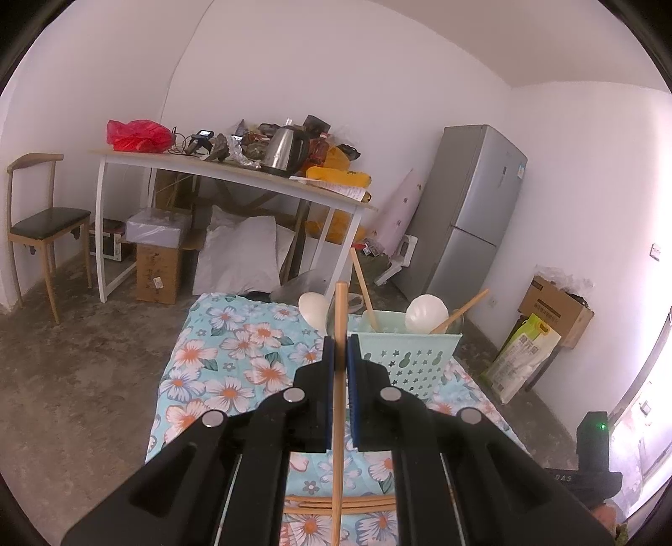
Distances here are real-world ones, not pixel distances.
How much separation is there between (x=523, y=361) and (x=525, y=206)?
138.2 cm

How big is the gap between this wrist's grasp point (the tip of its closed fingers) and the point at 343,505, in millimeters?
200

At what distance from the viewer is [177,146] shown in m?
1.050

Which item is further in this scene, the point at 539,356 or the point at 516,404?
the point at 516,404

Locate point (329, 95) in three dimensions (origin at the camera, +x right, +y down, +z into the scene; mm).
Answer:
(-51, -1531, 1700)

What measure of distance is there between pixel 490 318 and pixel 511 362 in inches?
34.97

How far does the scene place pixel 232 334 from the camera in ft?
1.283

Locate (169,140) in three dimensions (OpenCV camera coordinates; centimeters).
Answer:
(-70.5, -60.5, 80.4)

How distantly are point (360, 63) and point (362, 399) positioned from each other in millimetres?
2447

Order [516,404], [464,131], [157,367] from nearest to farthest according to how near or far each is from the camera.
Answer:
[157,367] → [516,404] → [464,131]

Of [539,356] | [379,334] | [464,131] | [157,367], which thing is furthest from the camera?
[464,131]

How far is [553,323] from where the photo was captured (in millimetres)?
1137

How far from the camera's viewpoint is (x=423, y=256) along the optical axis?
6.678ft

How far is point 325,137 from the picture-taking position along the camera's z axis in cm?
122.5

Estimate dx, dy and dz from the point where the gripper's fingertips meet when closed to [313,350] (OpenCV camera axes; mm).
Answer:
(-37, 80, 296)

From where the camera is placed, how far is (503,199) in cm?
170.5

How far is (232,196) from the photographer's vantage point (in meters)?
1.676

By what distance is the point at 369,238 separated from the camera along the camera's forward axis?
213.6 centimetres

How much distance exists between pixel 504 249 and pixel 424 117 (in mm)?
1384

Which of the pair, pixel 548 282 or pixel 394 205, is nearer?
pixel 548 282

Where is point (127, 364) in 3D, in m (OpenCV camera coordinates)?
(-0.780, 0.303, 0.695)

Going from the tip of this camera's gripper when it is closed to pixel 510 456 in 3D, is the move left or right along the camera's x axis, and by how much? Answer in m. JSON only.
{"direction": "right", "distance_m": 0.048}

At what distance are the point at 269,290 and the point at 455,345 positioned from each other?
4.223 ft

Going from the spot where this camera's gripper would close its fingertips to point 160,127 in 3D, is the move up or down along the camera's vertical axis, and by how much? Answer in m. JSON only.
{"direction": "up", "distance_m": 0.686}

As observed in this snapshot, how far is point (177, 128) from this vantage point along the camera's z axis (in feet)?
5.148

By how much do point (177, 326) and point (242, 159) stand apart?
76.5 cm

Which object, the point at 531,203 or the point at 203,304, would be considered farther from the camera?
the point at 531,203
